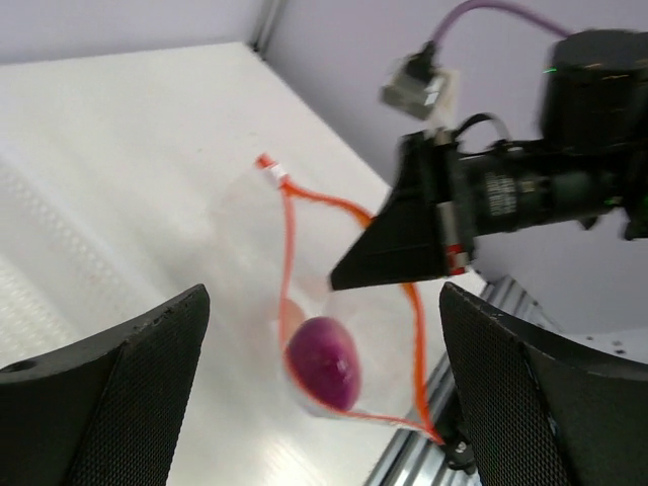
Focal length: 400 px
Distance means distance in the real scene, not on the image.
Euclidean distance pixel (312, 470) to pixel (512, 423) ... 0.383 m
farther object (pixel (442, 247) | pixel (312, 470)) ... Pixel (312, 470)
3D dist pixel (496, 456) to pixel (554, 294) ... 0.759 m
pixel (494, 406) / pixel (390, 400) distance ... 0.435 m
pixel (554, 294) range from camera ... 0.750 m
